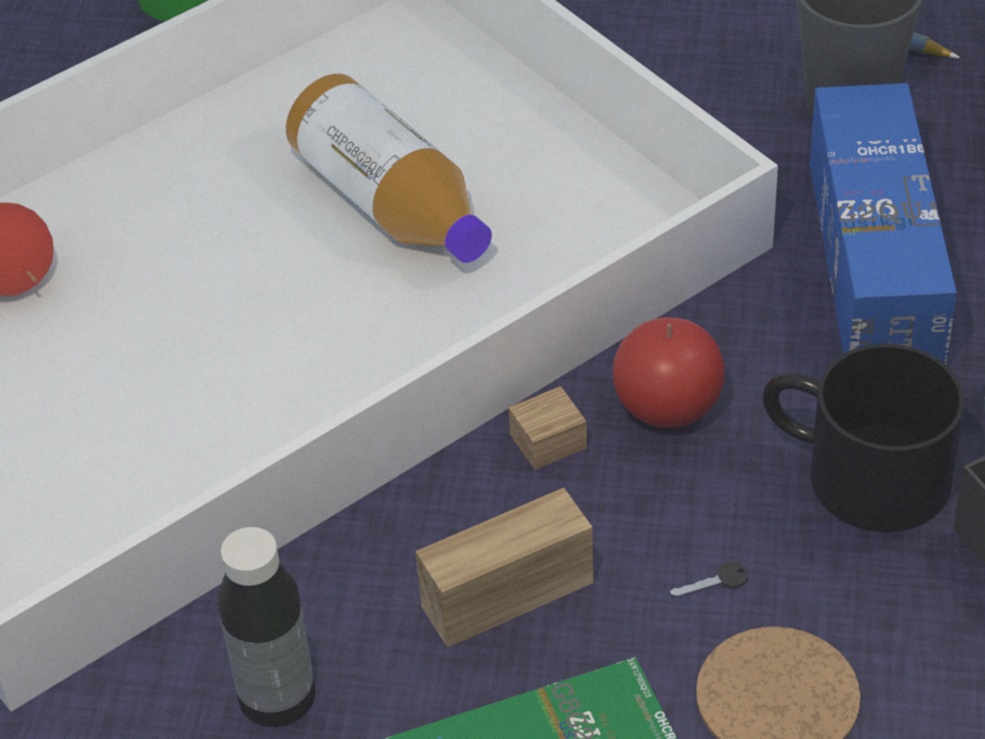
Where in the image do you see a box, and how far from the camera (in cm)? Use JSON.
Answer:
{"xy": [880, 220], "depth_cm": 148.5}

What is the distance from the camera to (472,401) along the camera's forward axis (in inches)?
57.24

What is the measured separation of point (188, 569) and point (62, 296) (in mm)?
285

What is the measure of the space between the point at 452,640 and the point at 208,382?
27.0cm

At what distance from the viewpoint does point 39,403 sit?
150.1 cm

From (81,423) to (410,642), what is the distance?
11.13 inches

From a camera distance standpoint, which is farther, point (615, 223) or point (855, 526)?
point (615, 223)

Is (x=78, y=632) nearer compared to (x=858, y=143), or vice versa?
(x=78, y=632)

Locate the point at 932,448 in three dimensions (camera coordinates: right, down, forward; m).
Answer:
(0.259, 0.047, 1.351)

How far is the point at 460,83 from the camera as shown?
67.12 inches

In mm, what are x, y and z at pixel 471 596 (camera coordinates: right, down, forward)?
(-12, 132, 1333)

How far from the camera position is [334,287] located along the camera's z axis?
61.52 inches

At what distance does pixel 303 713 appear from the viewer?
1.325m

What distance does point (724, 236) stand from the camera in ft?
5.017

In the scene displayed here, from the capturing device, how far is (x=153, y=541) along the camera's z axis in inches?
52.41

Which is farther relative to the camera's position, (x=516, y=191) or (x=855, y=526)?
(x=516, y=191)

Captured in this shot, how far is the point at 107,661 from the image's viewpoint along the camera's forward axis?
4.460ft

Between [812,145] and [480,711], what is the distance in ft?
1.713

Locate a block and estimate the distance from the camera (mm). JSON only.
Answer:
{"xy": [547, 428], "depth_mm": 1436}
